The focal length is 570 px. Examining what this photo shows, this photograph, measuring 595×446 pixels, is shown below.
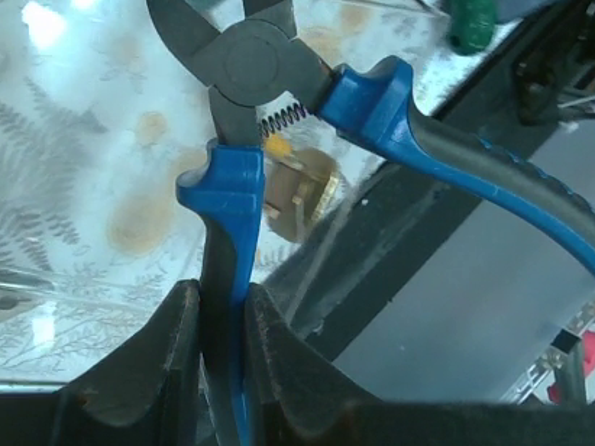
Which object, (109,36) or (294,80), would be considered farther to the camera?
(109,36)

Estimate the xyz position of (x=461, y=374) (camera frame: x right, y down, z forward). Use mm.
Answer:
(190, 178, 693)

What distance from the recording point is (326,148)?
0.40m

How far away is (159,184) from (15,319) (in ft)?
0.36

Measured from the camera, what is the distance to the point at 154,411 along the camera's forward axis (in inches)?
2.48

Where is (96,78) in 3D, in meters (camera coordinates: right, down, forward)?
(-0.100, -0.071, 0.271)

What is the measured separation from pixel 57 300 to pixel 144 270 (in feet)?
0.18

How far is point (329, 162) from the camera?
23.5 cm

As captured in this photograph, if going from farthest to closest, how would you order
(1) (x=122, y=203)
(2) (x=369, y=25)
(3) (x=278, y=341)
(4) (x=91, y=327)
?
(2) (x=369, y=25), (4) (x=91, y=327), (1) (x=122, y=203), (3) (x=278, y=341)

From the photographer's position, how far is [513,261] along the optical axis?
0.65m

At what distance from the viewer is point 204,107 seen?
1.045 ft

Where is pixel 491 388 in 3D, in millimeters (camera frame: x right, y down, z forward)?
(249, 215, 770)

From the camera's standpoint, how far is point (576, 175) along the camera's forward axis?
2.156ft

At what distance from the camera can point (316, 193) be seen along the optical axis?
232mm

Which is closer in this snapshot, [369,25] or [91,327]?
[91,327]

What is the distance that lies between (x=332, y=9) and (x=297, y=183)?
163mm

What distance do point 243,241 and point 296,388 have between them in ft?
0.17

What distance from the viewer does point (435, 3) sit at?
0.40 meters

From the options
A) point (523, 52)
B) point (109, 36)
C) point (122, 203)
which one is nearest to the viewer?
point (109, 36)

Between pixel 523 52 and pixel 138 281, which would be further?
pixel 523 52

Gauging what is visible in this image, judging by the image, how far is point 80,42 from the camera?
0.26 m

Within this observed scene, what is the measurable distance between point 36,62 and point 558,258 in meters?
0.65

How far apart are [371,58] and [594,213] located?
27.1 centimetres
